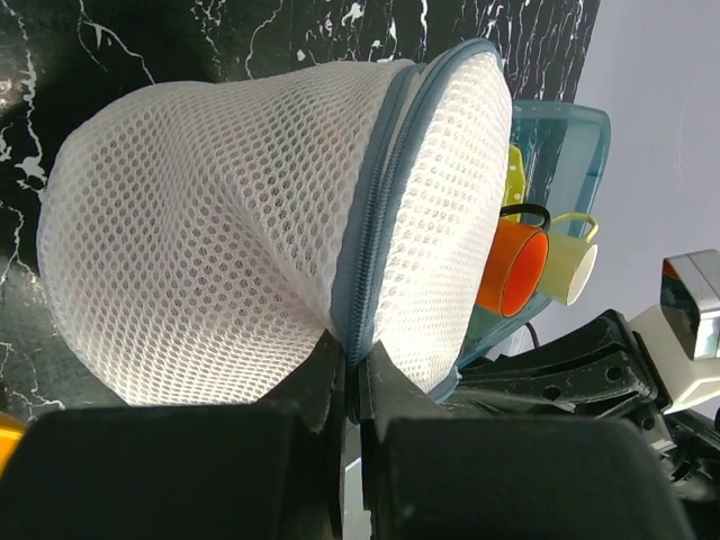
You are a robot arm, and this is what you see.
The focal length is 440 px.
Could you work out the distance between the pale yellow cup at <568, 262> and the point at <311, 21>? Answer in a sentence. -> The point at <311, 21> lies at a distance from the pale yellow cup at <568, 262> of about 0.398 m.
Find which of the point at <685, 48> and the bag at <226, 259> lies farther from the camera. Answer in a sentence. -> Looking at the point at <685, 48> and the bag at <226, 259>, the one further back is the point at <685, 48>.
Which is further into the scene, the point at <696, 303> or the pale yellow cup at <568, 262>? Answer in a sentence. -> Looking at the point at <696, 303> and the pale yellow cup at <568, 262>, the one further back is the pale yellow cup at <568, 262>.
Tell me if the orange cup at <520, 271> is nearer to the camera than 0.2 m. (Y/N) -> N.
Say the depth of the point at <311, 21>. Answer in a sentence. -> Judging by eye, the point at <311, 21> is 0.276 m from the camera.
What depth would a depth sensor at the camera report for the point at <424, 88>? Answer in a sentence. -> The depth of the point at <424, 88> is 0.127 m.
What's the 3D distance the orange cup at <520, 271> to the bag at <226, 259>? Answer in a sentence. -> A string stretched from the orange cup at <520, 271> to the bag at <226, 259> would measure 0.328 m.
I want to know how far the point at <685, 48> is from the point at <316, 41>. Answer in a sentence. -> The distance separating the point at <685, 48> and the point at <316, 41> is roughly 0.547 m.
